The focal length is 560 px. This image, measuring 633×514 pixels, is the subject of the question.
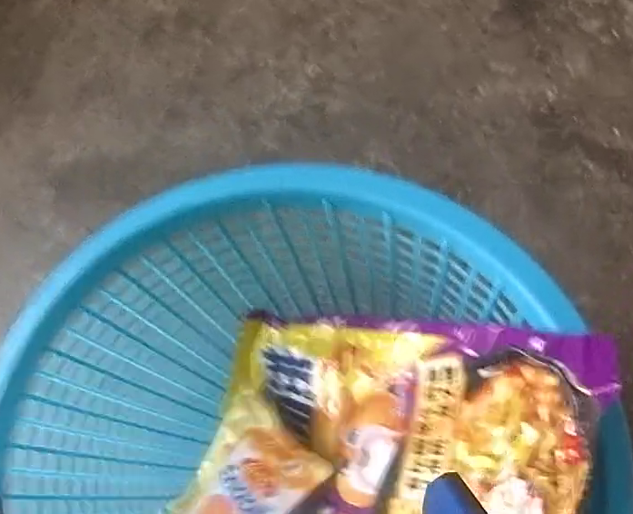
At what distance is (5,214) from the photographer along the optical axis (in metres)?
0.544

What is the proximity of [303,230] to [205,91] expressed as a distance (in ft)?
1.092

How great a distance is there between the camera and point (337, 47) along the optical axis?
0.530m

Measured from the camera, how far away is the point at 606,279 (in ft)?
1.291

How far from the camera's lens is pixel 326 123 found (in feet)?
1.627

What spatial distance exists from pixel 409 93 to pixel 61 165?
1.190ft

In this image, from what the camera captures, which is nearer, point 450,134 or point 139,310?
point 139,310

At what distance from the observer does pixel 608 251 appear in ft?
1.317

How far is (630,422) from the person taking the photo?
34.9cm

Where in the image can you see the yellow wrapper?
[247,484]

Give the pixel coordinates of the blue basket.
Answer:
[56, 393]

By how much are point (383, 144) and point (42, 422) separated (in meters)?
0.358

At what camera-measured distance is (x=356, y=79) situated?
1.671 feet

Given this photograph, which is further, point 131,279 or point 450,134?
point 450,134

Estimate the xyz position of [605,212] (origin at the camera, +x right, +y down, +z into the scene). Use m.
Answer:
(0.237, -0.043, 0.414)

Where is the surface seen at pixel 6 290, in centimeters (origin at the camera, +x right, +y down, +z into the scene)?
(-31.0, 2.7, 50.2)

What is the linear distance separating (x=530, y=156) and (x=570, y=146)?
4.0cm

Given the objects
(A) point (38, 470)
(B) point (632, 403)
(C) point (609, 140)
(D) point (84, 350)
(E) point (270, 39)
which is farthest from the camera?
(E) point (270, 39)

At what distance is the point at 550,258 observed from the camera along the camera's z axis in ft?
1.342

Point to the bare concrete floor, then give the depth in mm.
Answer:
[383, 57], 515 mm
